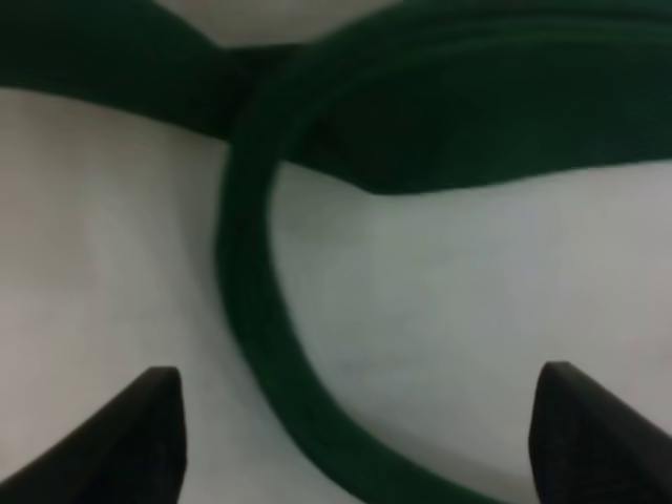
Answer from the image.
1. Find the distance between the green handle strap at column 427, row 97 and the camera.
16.2 cm
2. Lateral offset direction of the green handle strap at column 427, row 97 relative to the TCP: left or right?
right
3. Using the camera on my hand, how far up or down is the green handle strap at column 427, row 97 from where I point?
5.0 cm up
